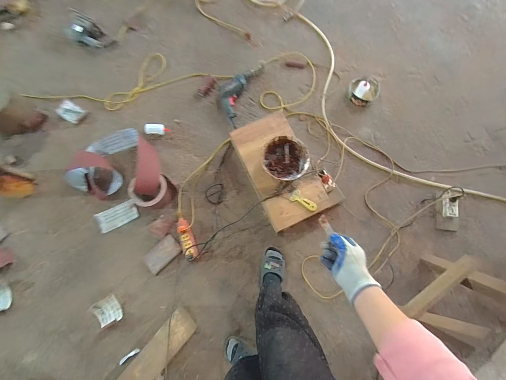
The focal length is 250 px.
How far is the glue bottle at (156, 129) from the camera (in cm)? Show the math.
Edge pixels: (143, 129), (170, 130)
Actual size ≈ 13.9 cm
Size in pixels = √((170 - 143)² + (130 - 129)²) = 27 px
Depth = focal length · actual size / size in pixels = 250 · 13.9 / 27 = 128.7 cm
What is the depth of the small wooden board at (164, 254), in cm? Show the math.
Edge pixels: (147, 268), (176, 240)
Actual size ≈ 19.2 cm
Size in pixels = √((176 - 147)² + (268 - 240)²) = 40 px
Depth = focal length · actual size / size in pixels = 250 · 19.2 / 40 = 120.0 cm
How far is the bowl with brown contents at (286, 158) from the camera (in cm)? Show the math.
Edge pixels: (263, 158), (309, 158)
Actual size ≈ 21.3 cm
Size in pixels = 309 - 263 = 46 px
Depth = focal length · actual size / size in pixels = 250 · 21.3 / 46 = 115.8 cm
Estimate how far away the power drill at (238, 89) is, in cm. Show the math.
Edge pixels: (263, 61), (232, 125)
Actual size ≈ 38.6 cm
Size in pixels = √((263 - 232)² + (125 - 61)²) = 71 px
Depth = focal length · actual size / size in pixels = 250 · 38.6 / 71 = 135.9 cm
